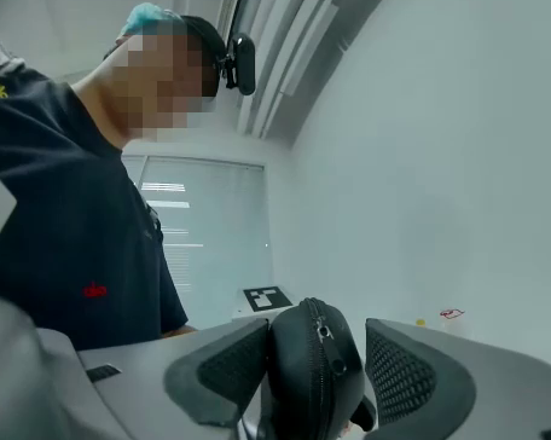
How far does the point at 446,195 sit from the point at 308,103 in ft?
5.377

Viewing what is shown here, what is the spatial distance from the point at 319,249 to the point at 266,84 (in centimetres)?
152.8

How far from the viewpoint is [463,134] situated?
36.5cm

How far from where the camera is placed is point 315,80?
1.523 meters

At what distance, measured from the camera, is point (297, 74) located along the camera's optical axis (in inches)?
54.24

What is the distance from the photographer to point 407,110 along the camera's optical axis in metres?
0.581

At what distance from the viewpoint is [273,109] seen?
1.672 metres

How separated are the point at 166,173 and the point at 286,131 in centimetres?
139.7

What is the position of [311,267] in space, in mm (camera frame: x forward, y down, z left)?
(1305, 356, -258)

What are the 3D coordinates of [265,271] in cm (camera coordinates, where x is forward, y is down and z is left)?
(148.3, 42.1, 9.2)

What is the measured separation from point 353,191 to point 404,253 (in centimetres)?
45.2

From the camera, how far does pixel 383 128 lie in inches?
28.37

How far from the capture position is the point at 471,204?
349mm

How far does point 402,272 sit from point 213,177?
5.518 ft

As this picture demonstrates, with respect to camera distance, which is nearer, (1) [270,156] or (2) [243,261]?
(2) [243,261]

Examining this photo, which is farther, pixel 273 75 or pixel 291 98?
pixel 291 98

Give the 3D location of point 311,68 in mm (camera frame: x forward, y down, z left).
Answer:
(1543, -1553, -288)

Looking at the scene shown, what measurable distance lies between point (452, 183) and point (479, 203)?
115mm

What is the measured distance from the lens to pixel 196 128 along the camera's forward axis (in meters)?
1.871

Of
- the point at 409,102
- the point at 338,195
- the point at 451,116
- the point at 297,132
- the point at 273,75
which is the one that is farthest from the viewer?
the point at 297,132

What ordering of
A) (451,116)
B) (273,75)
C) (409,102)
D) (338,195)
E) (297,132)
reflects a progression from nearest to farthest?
(451,116) → (409,102) → (338,195) → (273,75) → (297,132)

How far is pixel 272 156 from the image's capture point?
1933 mm

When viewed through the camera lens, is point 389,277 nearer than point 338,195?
Yes
